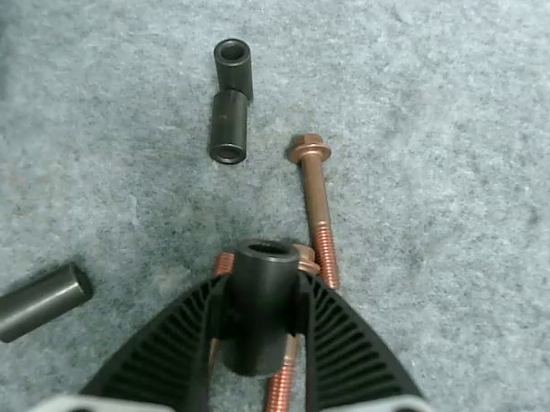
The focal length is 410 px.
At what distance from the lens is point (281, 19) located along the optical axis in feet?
0.82

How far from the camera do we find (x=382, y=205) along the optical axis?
0.19 meters

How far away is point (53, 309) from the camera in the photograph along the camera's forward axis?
157mm

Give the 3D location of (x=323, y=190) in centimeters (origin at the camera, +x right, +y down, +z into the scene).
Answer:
(2.2, -0.7, 18.9)

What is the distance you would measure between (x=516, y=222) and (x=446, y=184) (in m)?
0.04

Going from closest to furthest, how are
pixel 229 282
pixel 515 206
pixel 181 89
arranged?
1. pixel 229 282
2. pixel 515 206
3. pixel 181 89

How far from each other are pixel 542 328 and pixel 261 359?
127mm

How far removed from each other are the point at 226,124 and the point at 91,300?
0.317 ft

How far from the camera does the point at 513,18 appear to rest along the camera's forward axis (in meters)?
0.26

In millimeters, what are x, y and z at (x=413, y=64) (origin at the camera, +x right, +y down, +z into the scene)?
(81, -82, 238)

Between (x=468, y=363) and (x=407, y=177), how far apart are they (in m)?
0.09

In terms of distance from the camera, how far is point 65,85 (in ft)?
0.72

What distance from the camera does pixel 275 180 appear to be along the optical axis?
0.20 metres

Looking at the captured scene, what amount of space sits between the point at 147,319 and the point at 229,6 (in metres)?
0.19

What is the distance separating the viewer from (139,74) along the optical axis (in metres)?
0.23

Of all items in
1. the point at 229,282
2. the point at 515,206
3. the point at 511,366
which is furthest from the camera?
the point at 515,206

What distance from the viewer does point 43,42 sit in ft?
0.77

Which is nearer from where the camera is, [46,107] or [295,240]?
[295,240]

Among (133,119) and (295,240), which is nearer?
(295,240)

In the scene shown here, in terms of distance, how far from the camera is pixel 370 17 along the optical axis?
0.836 ft

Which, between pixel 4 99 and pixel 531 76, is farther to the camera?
pixel 531 76

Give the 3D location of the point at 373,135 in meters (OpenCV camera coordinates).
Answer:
(0.052, -0.037, 0.213)

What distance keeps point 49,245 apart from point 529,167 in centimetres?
23.3
